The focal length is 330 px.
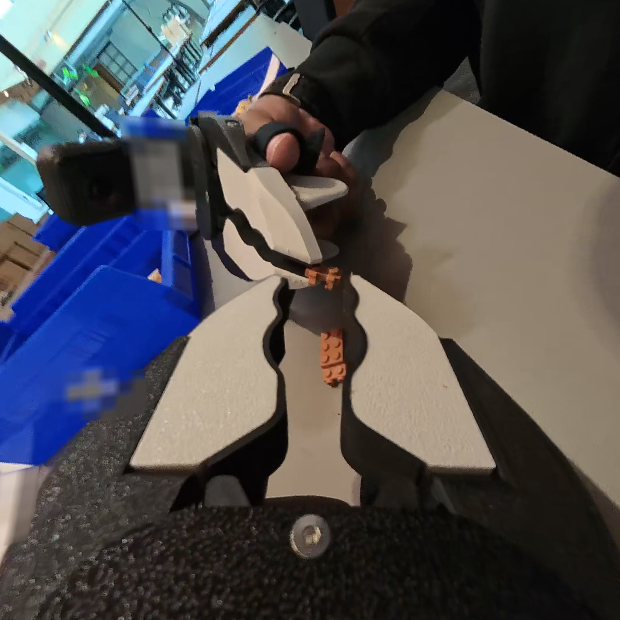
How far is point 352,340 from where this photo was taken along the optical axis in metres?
0.10

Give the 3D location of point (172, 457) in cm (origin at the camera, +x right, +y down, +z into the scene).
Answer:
(-2.6, 2.8, 6.4)

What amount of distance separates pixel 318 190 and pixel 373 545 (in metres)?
0.16

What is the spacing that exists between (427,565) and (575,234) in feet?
0.58

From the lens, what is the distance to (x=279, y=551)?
0.05 meters

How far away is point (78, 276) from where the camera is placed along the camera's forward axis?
0.47 m

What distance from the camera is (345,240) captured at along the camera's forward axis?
268mm

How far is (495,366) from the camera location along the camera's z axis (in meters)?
0.15

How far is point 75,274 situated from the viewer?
18.17 inches

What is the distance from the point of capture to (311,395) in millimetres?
208

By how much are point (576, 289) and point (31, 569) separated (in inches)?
7.64

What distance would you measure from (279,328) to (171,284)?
237 millimetres

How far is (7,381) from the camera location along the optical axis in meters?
0.30

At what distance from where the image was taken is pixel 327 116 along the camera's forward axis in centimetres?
27.7

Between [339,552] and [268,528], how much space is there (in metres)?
0.01

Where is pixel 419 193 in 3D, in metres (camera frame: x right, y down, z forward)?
(0.081, -0.086, 0.244)

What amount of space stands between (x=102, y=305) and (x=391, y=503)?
298mm

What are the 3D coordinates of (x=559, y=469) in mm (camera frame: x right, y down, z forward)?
(46, 29, 61)
